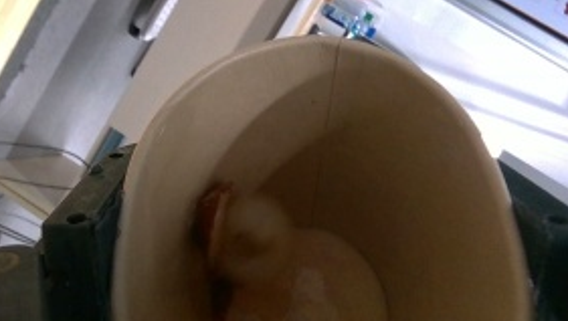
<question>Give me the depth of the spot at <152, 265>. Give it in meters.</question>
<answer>From where the picture was taken, the spot at <152, 265> is about 0.08 m away.</answer>
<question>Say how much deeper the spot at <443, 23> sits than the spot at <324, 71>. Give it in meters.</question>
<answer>From the viewpoint, the spot at <443, 23> is farther than the spot at <324, 71> by approximately 1.32 m.</answer>
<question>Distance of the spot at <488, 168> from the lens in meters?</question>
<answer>The camera depth at the spot at <488, 168> is 0.08 m.</answer>
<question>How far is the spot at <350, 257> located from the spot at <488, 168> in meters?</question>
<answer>The estimated distance from the spot at <488, 168> to the spot at <350, 257> is 0.06 m.</answer>
